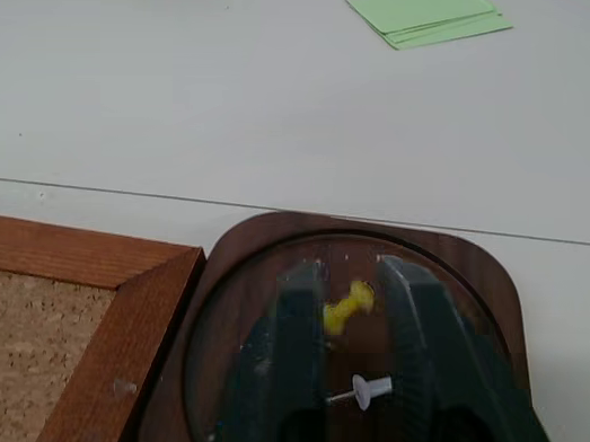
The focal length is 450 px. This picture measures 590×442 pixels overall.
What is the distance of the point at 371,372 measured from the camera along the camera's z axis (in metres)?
0.11

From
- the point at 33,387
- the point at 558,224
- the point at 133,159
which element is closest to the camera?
the point at 33,387

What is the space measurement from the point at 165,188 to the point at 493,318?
4.84 inches

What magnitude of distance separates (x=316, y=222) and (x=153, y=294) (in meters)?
0.05

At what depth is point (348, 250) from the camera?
5.40 inches

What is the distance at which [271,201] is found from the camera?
167 millimetres

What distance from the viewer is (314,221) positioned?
14.3 cm

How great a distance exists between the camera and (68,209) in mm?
165

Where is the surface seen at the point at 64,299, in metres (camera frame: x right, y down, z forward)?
(-0.064, 0.022, 0.124)

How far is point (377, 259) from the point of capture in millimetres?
135

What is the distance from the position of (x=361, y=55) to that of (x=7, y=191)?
17.9 cm

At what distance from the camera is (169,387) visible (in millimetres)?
108

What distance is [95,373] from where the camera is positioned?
108 millimetres

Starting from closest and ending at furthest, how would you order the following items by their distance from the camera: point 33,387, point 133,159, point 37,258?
point 33,387 < point 37,258 < point 133,159

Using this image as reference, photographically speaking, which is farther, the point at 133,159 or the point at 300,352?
the point at 133,159

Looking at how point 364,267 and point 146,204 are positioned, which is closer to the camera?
point 364,267

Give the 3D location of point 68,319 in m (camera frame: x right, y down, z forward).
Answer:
(-0.061, 0.027, 0.119)

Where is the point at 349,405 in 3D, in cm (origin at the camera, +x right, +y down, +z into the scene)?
(1.3, 4.5, 10.6)

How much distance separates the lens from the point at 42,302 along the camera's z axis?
123mm

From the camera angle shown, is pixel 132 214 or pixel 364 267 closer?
pixel 364 267

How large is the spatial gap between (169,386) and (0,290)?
2.35 inches

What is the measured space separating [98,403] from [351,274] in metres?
0.07

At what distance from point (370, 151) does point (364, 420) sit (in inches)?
4.40
